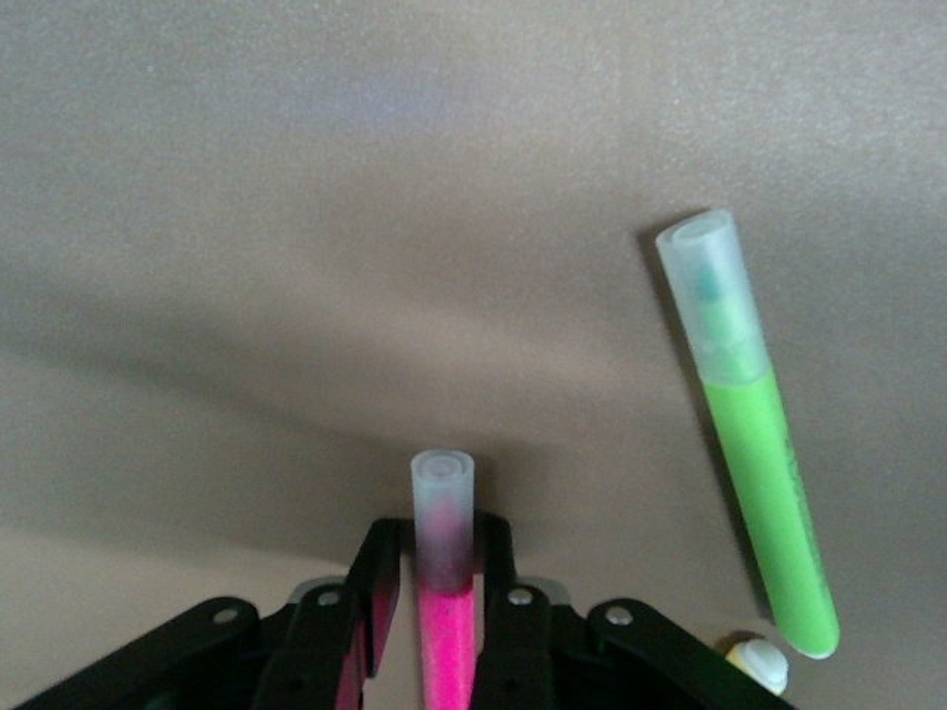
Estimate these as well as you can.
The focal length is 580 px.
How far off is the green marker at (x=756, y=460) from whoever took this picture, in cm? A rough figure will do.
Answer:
Roughly 14 cm.
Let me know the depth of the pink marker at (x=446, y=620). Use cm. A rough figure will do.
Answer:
Approximately 15 cm.
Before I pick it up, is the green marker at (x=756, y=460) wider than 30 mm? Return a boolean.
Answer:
False
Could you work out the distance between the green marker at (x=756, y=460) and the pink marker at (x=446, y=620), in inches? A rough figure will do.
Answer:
4 in
